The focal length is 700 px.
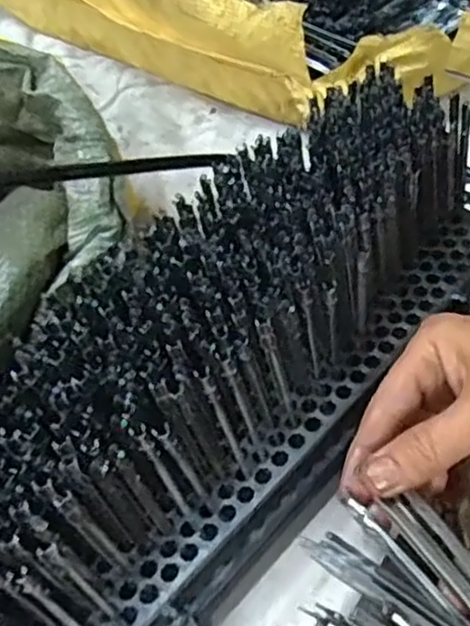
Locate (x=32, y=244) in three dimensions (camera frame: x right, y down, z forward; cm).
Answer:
(-12.1, -4.4, 44.7)

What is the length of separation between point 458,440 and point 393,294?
0.442ft

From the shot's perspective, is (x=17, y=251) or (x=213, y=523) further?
(x=17, y=251)

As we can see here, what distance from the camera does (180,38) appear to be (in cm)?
59.4

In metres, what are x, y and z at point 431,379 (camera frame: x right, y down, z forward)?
(0.086, 0.029, 0.302)

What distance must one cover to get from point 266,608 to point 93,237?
241 millimetres

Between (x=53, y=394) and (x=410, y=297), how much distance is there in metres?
0.197

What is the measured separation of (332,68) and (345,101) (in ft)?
0.482

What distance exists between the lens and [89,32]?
2.341ft

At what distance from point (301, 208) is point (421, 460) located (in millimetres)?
139

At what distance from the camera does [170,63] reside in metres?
0.658

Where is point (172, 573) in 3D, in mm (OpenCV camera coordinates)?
(-26, 116, 339)

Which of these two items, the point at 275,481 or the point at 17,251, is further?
the point at 17,251

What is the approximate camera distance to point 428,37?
1.697ft

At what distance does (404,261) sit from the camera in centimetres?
41.3

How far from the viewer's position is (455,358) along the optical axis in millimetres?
294

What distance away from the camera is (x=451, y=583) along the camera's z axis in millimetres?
287

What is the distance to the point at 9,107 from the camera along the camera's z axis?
0.480 meters

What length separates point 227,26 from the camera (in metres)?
0.541
